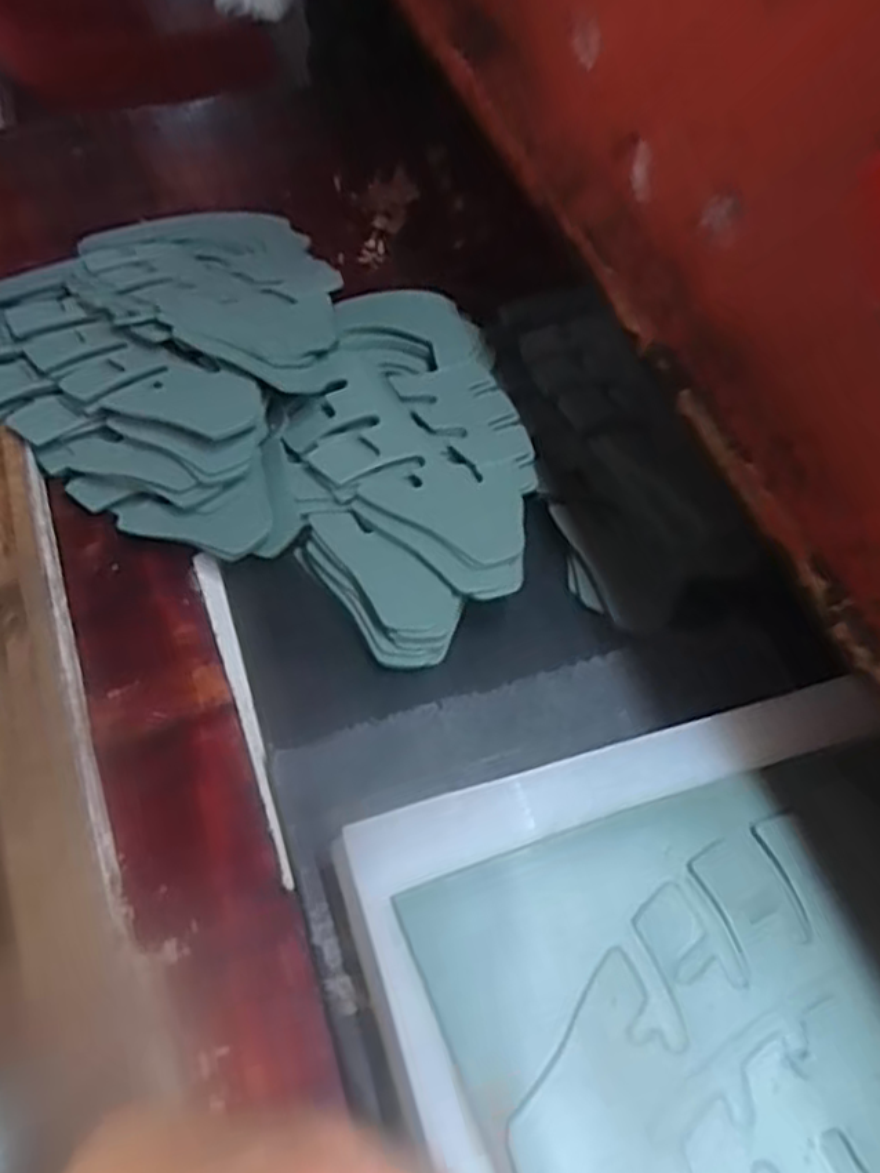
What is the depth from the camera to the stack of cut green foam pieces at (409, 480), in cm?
46.0
